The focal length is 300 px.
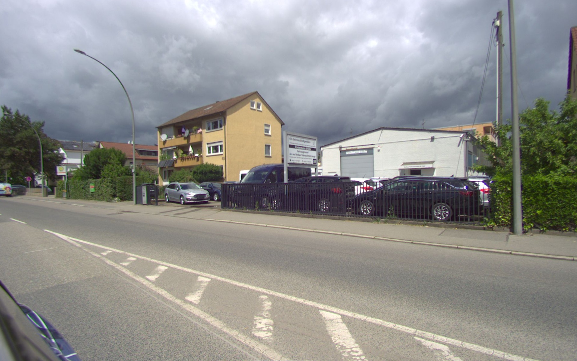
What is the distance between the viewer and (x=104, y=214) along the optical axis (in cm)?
1624

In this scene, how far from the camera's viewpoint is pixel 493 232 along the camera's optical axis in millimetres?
8164

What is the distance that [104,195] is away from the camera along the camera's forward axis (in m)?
25.4

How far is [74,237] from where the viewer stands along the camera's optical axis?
8505 mm

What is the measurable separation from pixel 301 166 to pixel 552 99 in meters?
9.30

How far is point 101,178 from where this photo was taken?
25477 millimetres

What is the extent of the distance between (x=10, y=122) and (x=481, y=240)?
188ft

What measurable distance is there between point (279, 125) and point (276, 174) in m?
24.8

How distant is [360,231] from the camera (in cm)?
905

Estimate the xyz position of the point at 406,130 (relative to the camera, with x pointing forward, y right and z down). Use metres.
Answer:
(29.80, 12.20, -4.76)

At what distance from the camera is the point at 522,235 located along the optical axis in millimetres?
7641

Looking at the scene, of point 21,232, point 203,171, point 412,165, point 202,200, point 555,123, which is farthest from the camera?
point 203,171

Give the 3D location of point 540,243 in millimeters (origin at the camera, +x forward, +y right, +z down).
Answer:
(6801, 5823, 1415)

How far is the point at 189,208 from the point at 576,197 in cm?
1639

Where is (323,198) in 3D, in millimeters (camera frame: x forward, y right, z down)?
(12880, 1690, 790)

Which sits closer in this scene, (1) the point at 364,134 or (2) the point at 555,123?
(2) the point at 555,123

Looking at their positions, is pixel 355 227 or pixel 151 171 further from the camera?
pixel 151 171

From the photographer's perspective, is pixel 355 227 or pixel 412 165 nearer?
pixel 355 227

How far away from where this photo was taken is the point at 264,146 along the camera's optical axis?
3843 cm

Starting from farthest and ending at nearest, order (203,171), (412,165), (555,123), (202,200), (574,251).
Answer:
(203,171) → (412,165) → (202,200) → (555,123) → (574,251)

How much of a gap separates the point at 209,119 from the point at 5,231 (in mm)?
26916

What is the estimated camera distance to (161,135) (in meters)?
42.3

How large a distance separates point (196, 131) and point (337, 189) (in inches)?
1225
